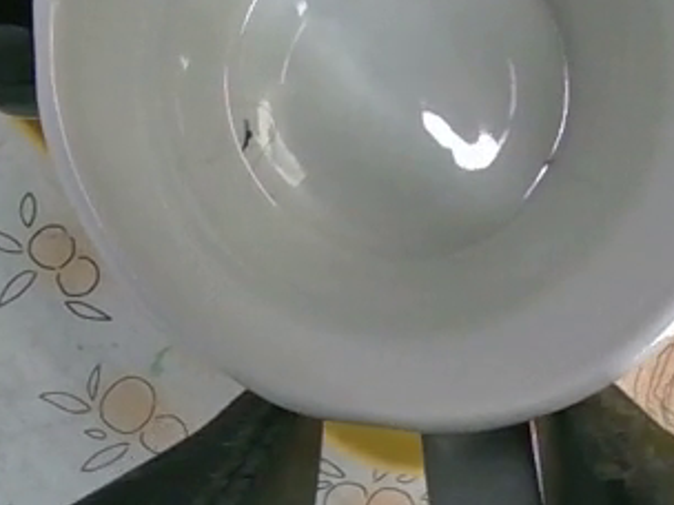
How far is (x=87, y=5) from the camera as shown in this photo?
0.355 feet

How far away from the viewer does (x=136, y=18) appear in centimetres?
11.3

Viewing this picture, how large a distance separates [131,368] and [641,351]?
0.420 feet

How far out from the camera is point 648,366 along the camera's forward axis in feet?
0.666

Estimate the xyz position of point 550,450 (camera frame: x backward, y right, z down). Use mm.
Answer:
(-126, 29, 27)

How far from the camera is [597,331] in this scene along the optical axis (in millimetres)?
110

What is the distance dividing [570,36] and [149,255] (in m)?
0.059

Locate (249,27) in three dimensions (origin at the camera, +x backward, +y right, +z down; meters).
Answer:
(-0.122, -0.010, -0.028)

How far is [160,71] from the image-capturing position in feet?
0.383

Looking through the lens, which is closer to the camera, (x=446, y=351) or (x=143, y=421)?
(x=446, y=351)

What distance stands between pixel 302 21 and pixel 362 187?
0.88 inches

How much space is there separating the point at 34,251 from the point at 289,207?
9.8 cm

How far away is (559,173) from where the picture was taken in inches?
4.80

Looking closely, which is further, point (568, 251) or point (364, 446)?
point (364, 446)

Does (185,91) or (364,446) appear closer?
(185,91)

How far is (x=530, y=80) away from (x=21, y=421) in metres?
0.140

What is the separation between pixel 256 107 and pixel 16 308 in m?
0.105

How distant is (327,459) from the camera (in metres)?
0.209

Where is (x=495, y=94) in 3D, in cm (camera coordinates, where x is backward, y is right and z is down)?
(-12.3, 2.1, -2.1)

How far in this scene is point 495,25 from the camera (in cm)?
12.2

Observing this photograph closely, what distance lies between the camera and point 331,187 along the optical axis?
12.5 cm
